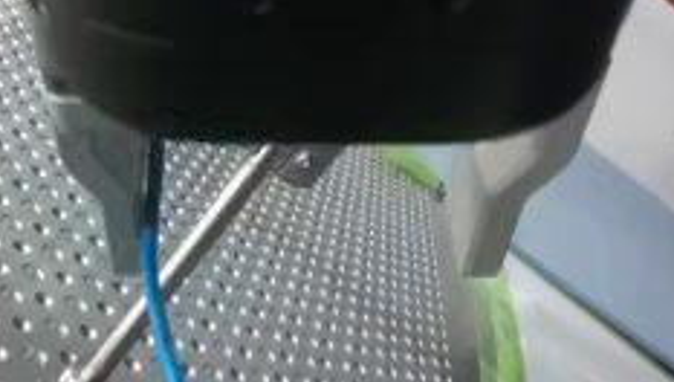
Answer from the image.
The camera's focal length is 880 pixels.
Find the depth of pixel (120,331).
27.4 cm
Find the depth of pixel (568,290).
94.0 cm
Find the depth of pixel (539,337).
72.2 cm
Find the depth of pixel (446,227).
79.8 cm
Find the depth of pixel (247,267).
44.7 cm
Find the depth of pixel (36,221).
34.7 cm
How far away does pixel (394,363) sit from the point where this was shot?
47.9 cm
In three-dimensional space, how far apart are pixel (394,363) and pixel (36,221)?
21.7 cm
